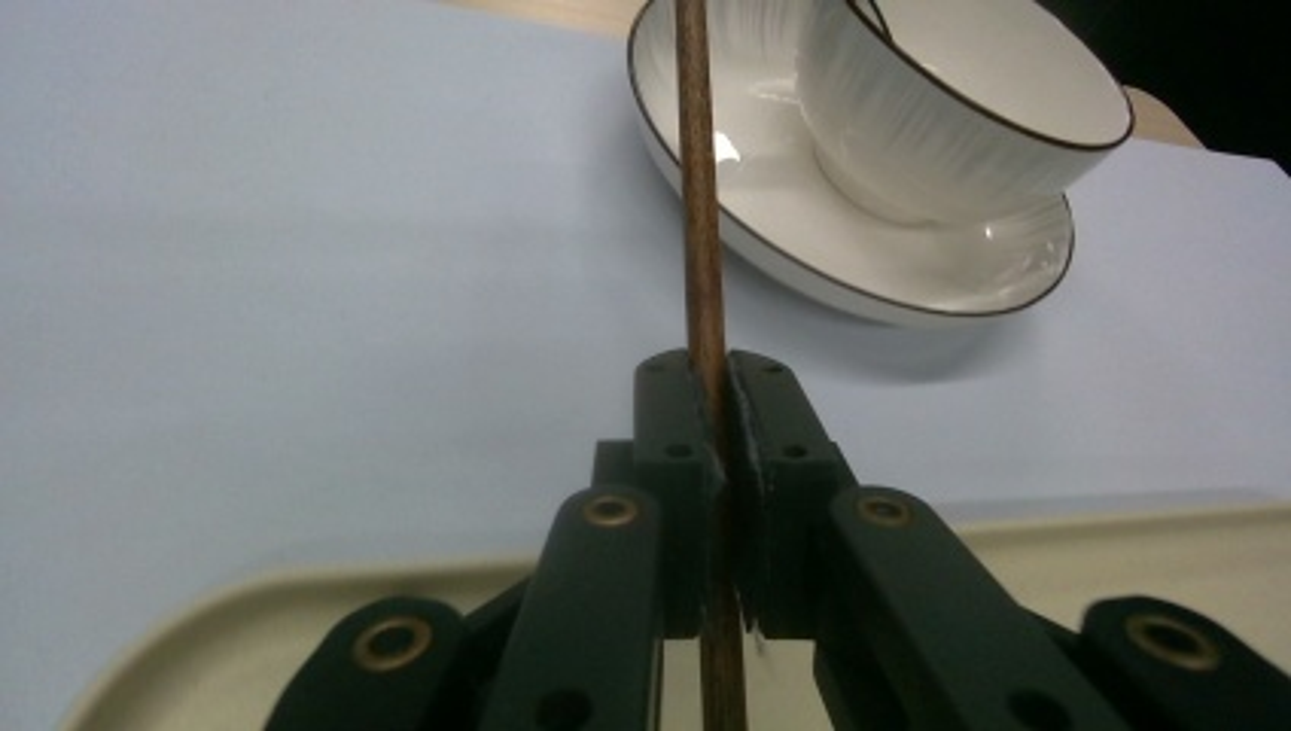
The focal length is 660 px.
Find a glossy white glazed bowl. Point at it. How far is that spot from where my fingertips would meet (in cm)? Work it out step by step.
Where the fingertips would meet: pixel (702, 409), depth ≈ 11.4 cm
Glossy white glazed bowl: pixel (966, 111), depth ≈ 18.5 cm
Forward = object depth - fingertip depth = 18.5 - 11.4 = 7.1 cm
Right of the fingertips ≈ 8.1 cm
Down from the fingertips ≈ -7.9 cm
Distance = sqrt(forward^2 + right^2 + down^2) = sqrt(7.1^2 + 8.1^2 + (-7.9)^2) = 13.4 cm
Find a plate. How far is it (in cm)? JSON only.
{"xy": [930, 275], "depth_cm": 24.3}
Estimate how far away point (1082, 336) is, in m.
0.264
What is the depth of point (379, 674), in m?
0.049
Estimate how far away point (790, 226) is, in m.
0.234
